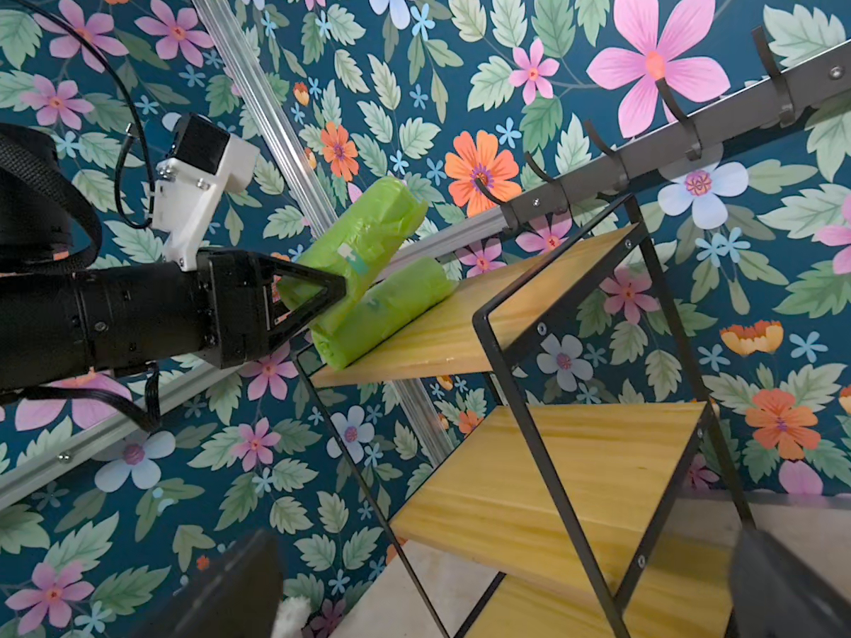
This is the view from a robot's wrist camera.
[request] What's the distance between the gripper's fingertips and the hook rail @ (709, 129)? Answer in cm.
[reply] The hook rail @ (709, 129) is located 43.1 centimeters from the end effector's fingertips.
